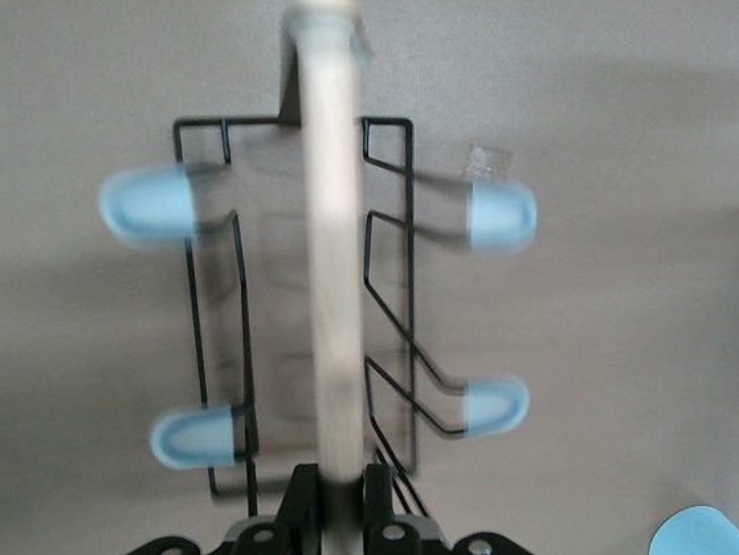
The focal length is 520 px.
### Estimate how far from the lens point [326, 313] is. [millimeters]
135

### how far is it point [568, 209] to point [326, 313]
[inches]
10.0

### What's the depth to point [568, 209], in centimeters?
33.7

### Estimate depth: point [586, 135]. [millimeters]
328

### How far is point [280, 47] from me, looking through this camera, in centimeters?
28.9

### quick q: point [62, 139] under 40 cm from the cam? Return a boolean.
true

